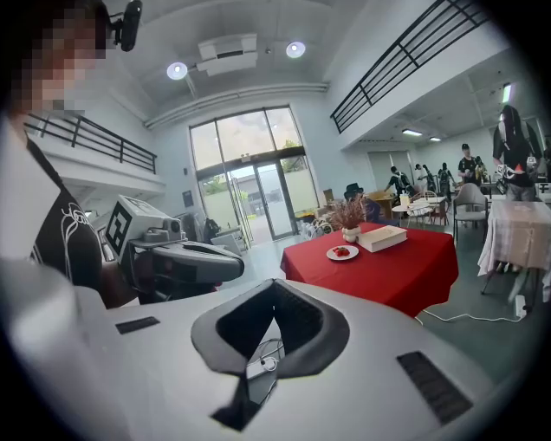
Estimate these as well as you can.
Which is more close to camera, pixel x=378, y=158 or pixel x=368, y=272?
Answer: pixel x=368, y=272
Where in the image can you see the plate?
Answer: x=342, y=253
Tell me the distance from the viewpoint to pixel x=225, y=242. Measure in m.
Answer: 3.16 m
